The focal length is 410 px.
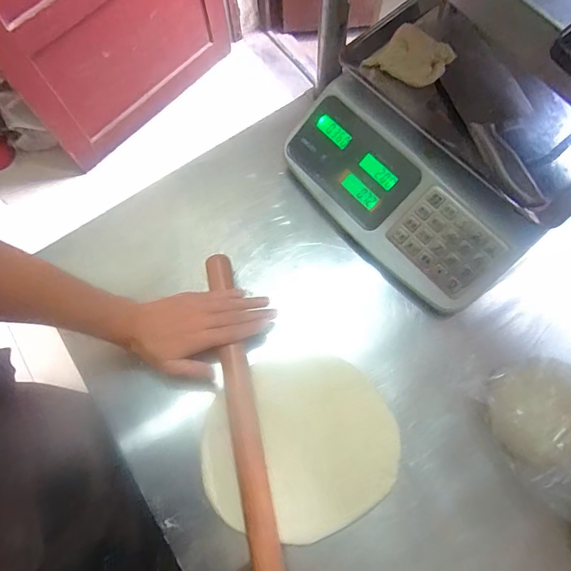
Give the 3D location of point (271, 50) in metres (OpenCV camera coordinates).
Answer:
(-0.056, -0.937, 1.648)

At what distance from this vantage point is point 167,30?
138.7cm

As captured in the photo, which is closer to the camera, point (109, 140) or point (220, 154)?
point (220, 154)

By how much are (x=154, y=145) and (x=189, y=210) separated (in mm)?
1129

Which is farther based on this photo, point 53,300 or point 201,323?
point 201,323

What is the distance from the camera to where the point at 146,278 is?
1.815 ft

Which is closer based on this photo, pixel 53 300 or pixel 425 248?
pixel 53 300

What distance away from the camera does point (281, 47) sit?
1655 mm

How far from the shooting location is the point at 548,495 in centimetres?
41.2

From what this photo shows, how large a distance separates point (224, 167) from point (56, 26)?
0.899 meters

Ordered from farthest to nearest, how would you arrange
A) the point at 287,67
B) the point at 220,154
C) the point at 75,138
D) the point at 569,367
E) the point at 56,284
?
the point at 287,67 > the point at 75,138 > the point at 220,154 > the point at 569,367 > the point at 56,284

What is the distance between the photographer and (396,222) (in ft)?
1.689

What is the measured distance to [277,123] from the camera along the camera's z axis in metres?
0.617

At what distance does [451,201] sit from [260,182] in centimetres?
26.4

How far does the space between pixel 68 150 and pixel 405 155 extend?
139.9cm

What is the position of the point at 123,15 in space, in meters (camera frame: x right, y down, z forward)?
(-0.486, -0.812, 1.242)

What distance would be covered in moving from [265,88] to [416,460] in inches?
63.47

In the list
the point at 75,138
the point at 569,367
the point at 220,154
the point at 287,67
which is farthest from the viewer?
the point at 287,67

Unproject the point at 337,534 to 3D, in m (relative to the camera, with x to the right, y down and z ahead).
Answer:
(0.058, 0.277, 0.459)

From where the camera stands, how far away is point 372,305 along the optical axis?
54.1 cm

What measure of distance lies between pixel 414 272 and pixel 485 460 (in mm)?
235

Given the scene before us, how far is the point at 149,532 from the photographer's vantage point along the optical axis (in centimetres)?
53.6

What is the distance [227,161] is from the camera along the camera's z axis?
61.4 cm
